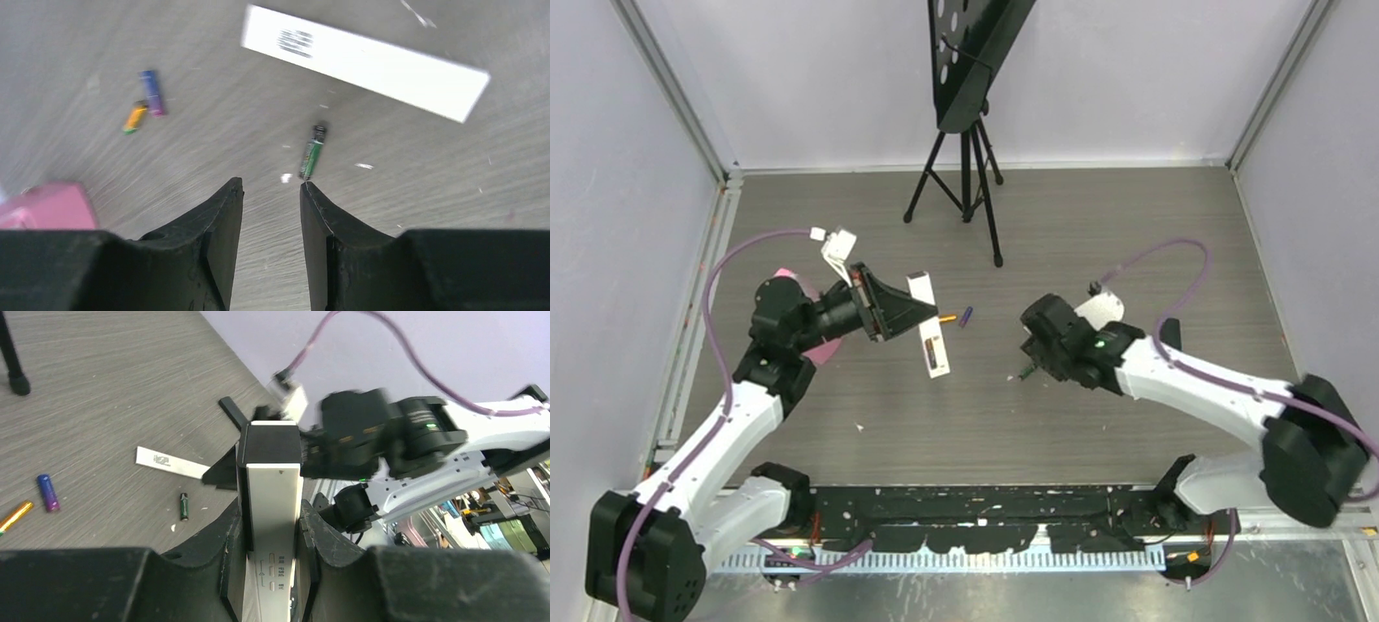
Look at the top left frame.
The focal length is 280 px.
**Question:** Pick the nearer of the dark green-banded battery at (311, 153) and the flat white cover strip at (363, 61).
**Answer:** the flat white cover strip

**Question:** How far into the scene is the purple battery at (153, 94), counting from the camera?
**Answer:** 25.9 cm

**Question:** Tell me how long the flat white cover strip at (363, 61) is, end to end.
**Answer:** 15.9 cm

